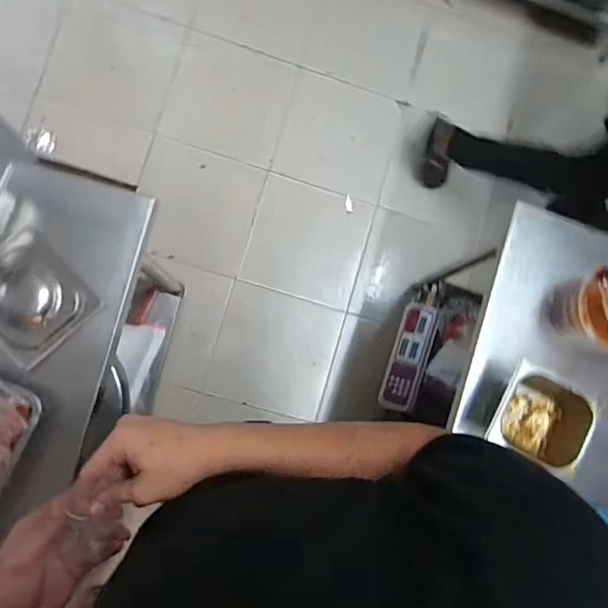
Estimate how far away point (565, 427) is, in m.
0.846
